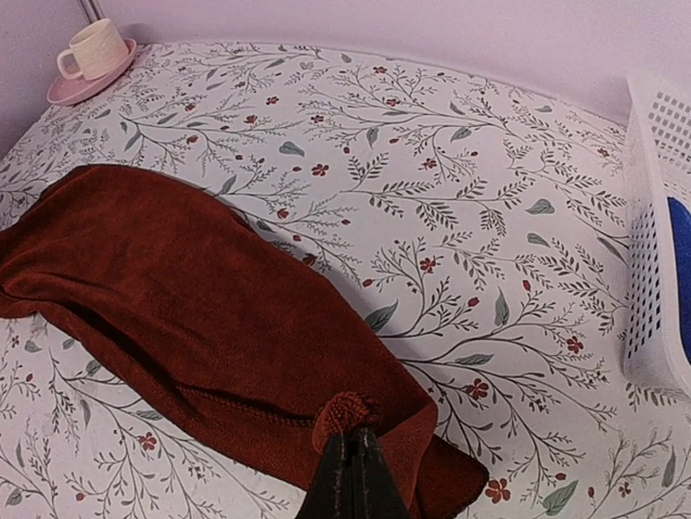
How far away does the point at <372, 51> sit from the point where this was shot, in millimetres? 477 mm
What's the z-distance of the point at <201, 347> from the camera, in millimetres? 263 mm
Estimate the real-world distance between the point at <226, 302> and the point at <201, 347>. Use millimetres. 42 mm
Can you measure the point at <465, 134> to the point at <62, 48>, in millimetres? 807 mm
What's the camera's distance to the point at <153, 269>, in millimetres? 302 mm
